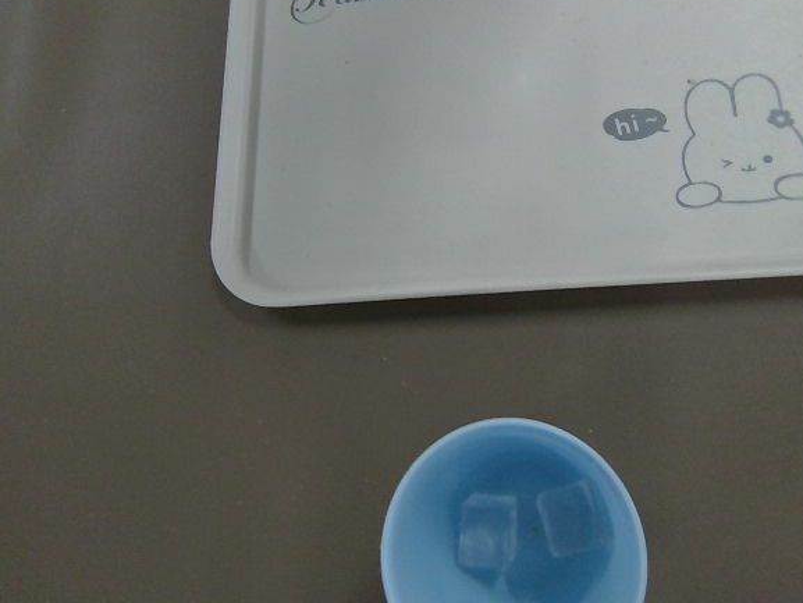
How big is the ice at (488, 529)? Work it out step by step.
Actual size ≈ 2.8 cm
Edge pixels: (485, 570), (491, 495)
Size in the image = sqrt((491 - 485)^2 + (570 - 495)^2) = 75 px
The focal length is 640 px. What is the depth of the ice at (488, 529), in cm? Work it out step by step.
Distance = focal length * actual size / size in the image = 640 * 2.8 / 75 = 23.9 cm
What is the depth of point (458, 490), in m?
0.240
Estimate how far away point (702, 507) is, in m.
0.255
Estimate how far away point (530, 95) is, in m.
0.314
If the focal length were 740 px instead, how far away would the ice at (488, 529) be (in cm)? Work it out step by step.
Distance = focal length * actual size / size in the image = 740 * 2.8 / 75 = 27.6 cm
